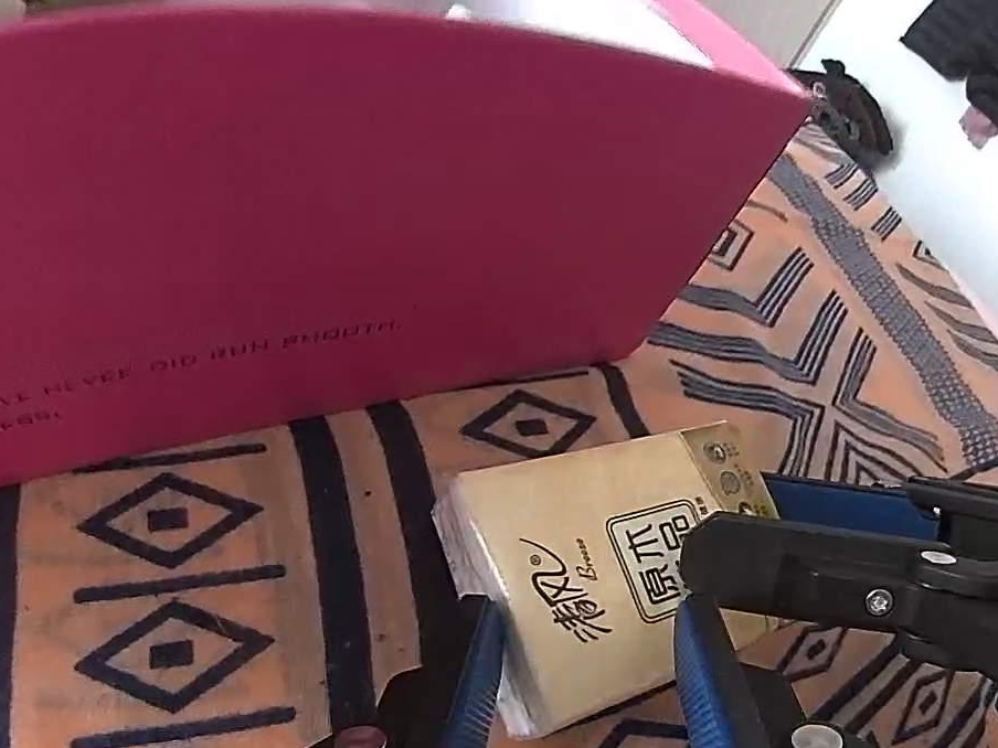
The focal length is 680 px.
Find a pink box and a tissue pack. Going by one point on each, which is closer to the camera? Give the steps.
Pink box: pixel (201, 194), depth ≈ 9.2 cm
Tissue pack: pixel (590, 591), depth ≈ 12.8 cm
Depths: 9.2 < 12.8
Closer to the camera: pink box
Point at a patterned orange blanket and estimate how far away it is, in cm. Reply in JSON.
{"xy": [35, 658], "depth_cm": 9.9}
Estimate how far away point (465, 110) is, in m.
0.108
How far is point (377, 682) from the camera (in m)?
0.133
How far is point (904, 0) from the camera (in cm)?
135.5
